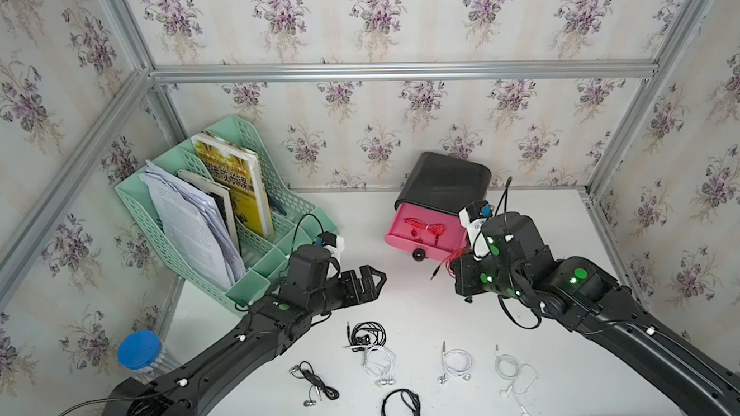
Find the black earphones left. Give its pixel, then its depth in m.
(304, 369), 0.879 m
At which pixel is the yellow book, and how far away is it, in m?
(237, 168), 0.933 m
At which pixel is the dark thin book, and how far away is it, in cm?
(219, 193), 93.1 cm
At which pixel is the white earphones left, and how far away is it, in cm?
(379, 362), 89.7 cm
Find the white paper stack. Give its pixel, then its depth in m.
(189, 216), 0.848 m
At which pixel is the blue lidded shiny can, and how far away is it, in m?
(136, 350), 0.710 m
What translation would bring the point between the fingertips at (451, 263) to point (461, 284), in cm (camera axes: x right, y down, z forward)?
-0.3, 2.5, -10.9
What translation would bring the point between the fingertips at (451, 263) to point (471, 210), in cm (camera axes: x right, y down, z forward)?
1.5, -9.2, -10.0
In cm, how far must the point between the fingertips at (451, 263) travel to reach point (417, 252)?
17.3
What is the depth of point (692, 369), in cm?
42.9
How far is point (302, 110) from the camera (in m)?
1.07
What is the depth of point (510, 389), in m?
0.85
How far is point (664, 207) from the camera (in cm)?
98.7
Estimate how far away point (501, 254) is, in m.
0.55
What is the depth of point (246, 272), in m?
0.94
